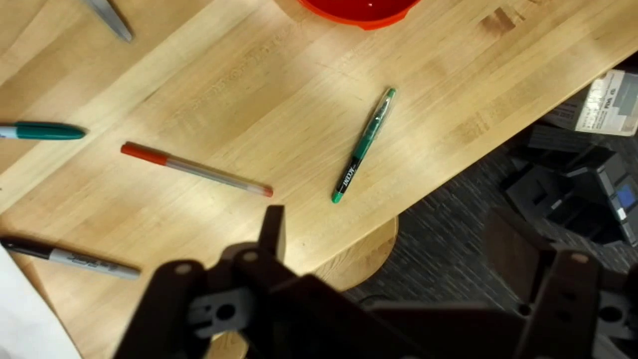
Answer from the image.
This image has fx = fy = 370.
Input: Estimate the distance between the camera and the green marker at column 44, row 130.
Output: 32.6cm from the camera.
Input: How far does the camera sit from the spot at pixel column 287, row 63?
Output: The spot at pixel column 287, row 63 sits about 34.5cm away.
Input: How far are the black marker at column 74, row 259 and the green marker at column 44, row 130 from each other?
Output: approx 13.9cm
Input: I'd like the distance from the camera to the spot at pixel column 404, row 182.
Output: Roughly 40.9cm.
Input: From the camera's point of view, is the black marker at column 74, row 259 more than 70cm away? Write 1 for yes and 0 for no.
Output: 0
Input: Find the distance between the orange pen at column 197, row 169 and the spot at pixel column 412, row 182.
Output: Roughly 23.2cm.
